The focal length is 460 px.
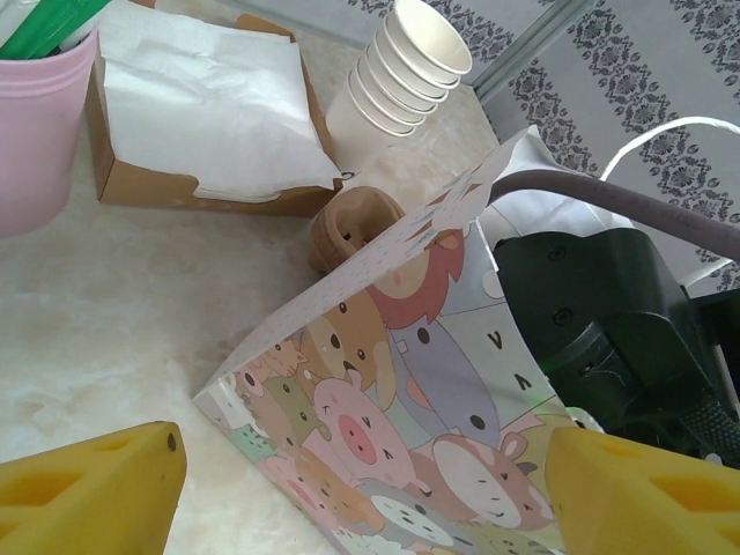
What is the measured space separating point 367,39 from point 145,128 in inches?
19.41

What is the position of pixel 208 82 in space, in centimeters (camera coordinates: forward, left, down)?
(42.1, 14.3, -18.5)

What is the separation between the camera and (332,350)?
0.690 feet

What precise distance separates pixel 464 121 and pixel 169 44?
52.5 cm

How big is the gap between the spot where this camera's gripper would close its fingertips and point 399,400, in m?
0.104

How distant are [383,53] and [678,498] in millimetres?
396

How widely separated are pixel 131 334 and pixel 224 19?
411 mm

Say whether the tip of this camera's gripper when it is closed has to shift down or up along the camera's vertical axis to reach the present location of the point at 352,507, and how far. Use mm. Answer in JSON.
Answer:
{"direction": "down", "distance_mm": 102}

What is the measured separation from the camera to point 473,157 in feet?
2.482

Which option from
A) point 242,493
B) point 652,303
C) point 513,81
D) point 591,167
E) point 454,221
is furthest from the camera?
point 513,81

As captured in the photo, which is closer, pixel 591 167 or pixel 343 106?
pixel 343 106

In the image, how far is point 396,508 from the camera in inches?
9.50

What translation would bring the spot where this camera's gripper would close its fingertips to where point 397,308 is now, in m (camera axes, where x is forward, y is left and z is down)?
(0.081, -0.013, -0.024)

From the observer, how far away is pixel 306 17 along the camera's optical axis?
0.652 metres

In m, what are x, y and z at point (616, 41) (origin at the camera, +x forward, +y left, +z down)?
(0.744, -0.421, -0.398)

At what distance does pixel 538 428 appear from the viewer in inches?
5.96

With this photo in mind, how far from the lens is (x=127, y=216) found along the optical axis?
367 mm

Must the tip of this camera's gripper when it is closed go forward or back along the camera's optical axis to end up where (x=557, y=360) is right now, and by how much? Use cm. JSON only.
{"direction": "forward", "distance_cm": 4.6}

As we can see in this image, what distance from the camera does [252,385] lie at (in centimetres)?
26.7

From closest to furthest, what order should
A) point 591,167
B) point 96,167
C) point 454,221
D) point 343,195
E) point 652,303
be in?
point 652,303 → point 454,221 → point 96,167 → point 343,195 → point 591,167

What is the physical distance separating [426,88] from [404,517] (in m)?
0.337

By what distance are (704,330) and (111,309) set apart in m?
0.356

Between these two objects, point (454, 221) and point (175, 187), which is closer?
point (454, 221)

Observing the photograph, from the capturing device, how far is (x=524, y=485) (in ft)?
0.555

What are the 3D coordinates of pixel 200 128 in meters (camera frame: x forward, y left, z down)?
(0.390, 0.139, -0.131)

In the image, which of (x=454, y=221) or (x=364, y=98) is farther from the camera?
(x=364, y=98)

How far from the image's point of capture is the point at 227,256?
15.97 inches
